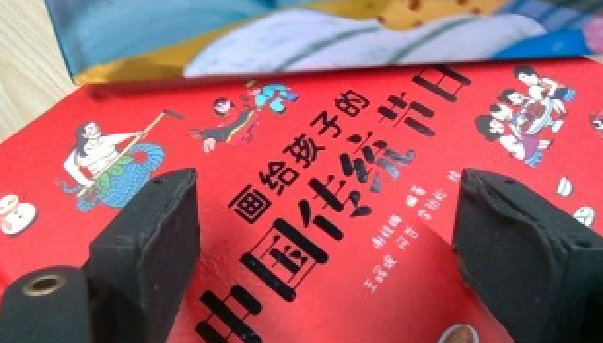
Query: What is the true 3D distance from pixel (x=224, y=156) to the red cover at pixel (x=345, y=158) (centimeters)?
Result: around 3.4 cm
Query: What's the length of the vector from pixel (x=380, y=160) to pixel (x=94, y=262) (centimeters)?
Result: around 8.0 cm
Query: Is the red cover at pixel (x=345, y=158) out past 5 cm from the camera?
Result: yes
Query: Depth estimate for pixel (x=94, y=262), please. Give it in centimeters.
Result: around 6.1 cm
